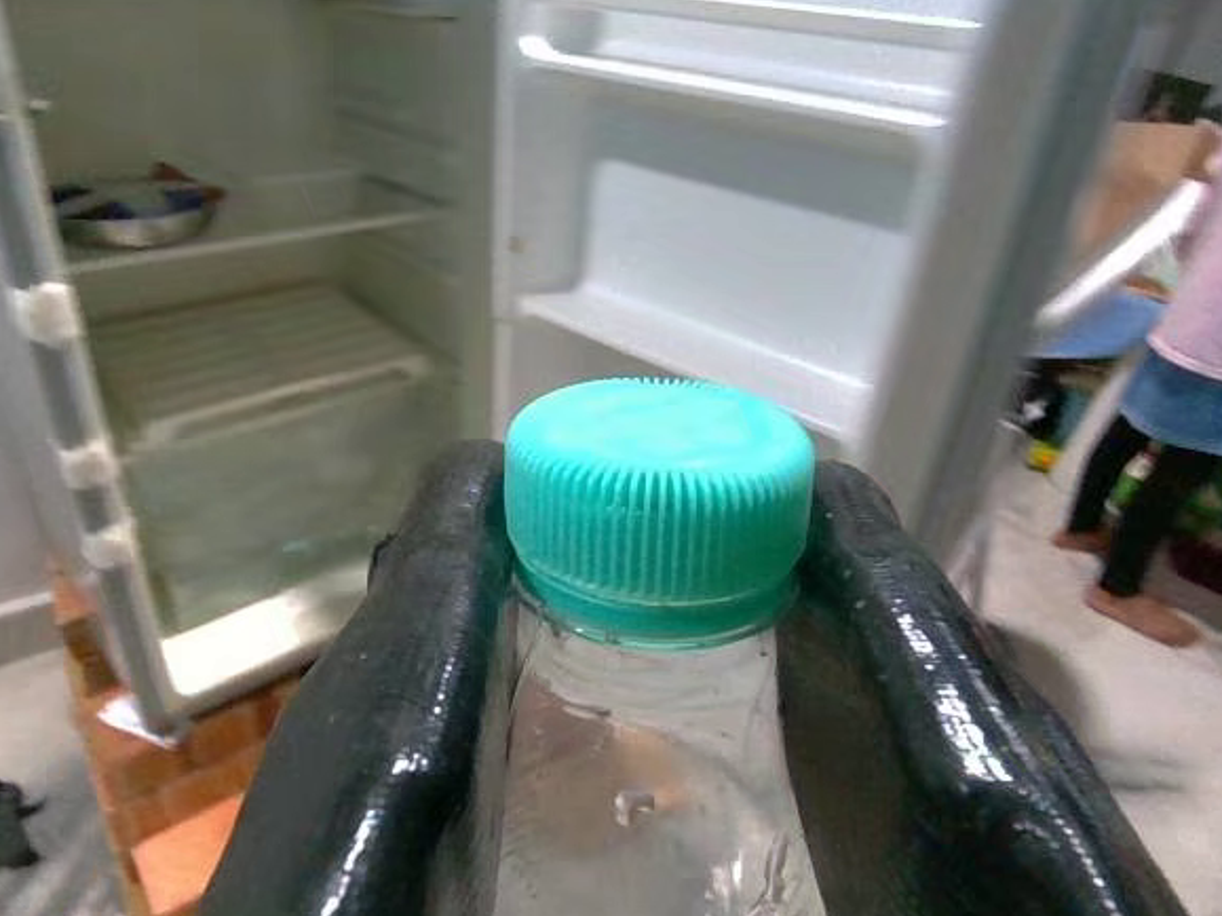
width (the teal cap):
1.1 inches
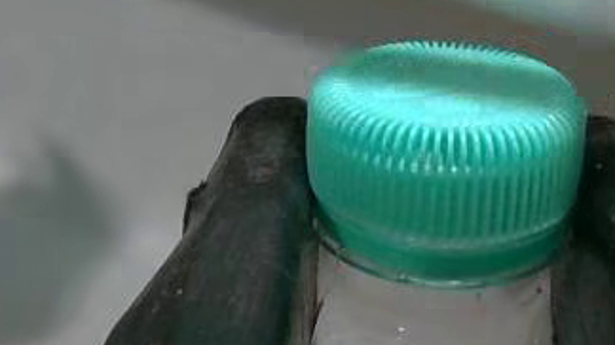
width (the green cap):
1.1 inches
